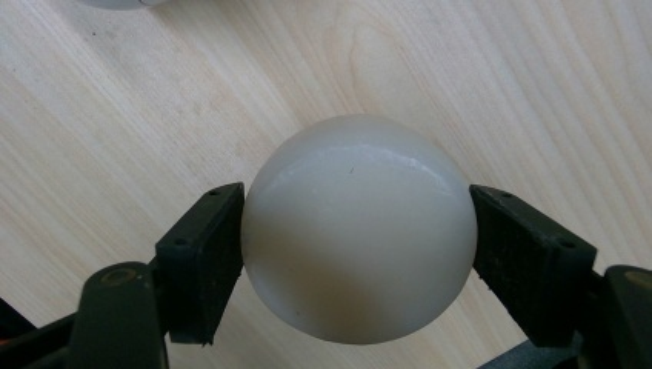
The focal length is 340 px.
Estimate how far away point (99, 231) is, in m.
0.189
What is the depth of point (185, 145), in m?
0.175
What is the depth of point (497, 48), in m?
0.163
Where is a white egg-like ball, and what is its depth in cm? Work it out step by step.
Position in the image: (360, 228)
Opposite edges: (242, 229), (475, 229)
Size in the image = 475 - 242 = 233 px
True size ≈ 5.6 cm
Depth = focal length * true size / size in the image = 340 * 5.6 / 233 = 8.2 cm
